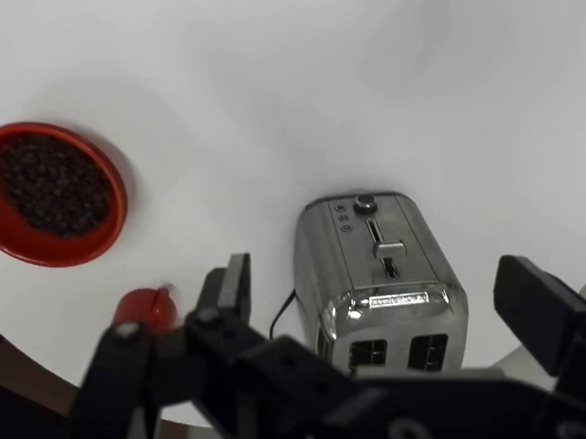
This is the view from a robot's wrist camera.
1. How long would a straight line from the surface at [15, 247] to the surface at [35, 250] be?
About 20mm.
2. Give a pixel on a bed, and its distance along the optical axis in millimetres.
This photo doesn't show any bed.
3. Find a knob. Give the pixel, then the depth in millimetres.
[365, 203], 521mm
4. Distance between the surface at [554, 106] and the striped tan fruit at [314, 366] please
This image doesn't seem to have a striped tan fruit in it.
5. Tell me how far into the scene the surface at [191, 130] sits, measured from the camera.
About 504mm.
